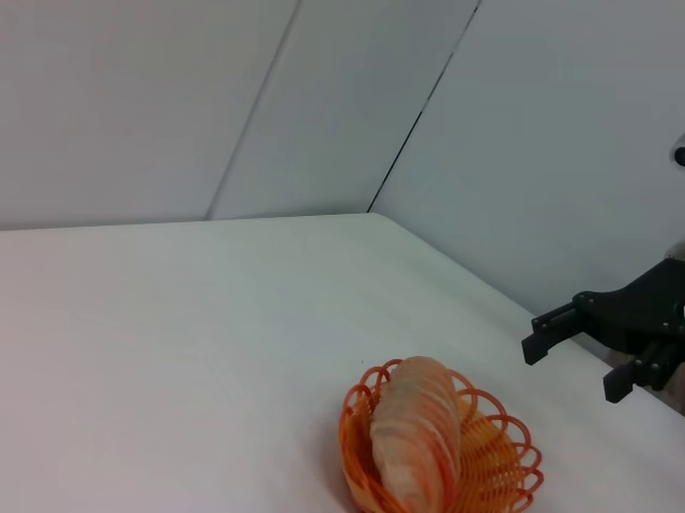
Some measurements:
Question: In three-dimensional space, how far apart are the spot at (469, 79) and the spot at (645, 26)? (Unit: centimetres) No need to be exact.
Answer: Straight line: 22 centimetres.

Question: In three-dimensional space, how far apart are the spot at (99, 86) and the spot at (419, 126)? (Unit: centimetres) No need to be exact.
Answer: Straight line: 58 centimetres.

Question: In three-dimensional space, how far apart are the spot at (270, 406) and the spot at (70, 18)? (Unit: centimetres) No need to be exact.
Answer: Straight line: 27 centimetres.

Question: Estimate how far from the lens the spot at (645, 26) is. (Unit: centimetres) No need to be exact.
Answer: Roughly 79 centimetres from the viewpoint.

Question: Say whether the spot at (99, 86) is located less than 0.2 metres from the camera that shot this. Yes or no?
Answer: no

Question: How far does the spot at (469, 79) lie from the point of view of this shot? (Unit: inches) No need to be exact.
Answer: The spot at (469, 79) sits about 36 inches away.

